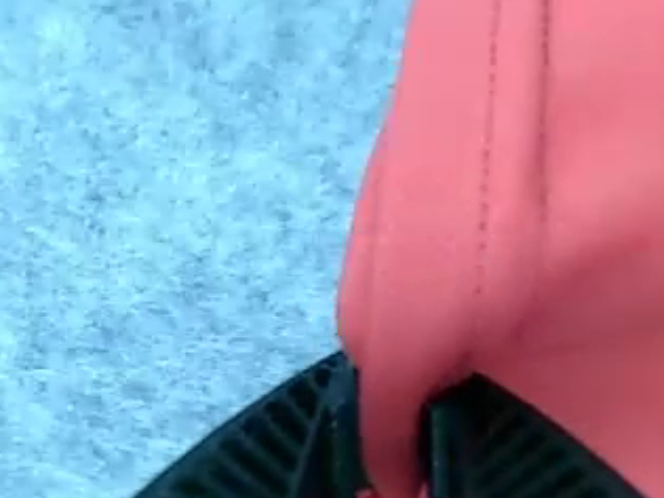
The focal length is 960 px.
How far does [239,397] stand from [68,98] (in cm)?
6.0

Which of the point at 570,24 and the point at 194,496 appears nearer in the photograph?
the point at 194,496

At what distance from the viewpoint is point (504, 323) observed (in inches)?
5.48

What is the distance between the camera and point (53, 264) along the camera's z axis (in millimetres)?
172

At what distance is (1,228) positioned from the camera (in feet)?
0.561

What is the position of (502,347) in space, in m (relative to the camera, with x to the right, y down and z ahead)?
(0.026, 0.015, 0.143)

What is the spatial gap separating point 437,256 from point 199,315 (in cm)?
5.4

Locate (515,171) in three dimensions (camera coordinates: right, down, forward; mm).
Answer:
(26, -11, 132)

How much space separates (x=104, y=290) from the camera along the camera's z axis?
172mm

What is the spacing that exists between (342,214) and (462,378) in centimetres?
4.0

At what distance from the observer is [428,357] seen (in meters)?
0.135

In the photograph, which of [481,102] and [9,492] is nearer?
[481,102]

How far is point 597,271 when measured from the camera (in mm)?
139

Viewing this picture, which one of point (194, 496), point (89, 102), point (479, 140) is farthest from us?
point (89, 102)

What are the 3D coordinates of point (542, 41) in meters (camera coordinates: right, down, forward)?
(0.030, -0.030, 0.134)

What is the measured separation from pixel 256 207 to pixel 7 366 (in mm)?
56

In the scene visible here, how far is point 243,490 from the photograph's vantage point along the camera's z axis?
0.344 feet

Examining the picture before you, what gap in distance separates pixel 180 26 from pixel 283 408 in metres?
0.067

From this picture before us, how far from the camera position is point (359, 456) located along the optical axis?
0.125 m

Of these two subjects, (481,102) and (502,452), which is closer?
(502,452)

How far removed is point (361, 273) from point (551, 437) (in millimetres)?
42

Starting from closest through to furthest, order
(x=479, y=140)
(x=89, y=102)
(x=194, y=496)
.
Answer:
(x=194, y=496)
(x=479, y=140)
(x=89, y=102)

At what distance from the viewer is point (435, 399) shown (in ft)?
0.420
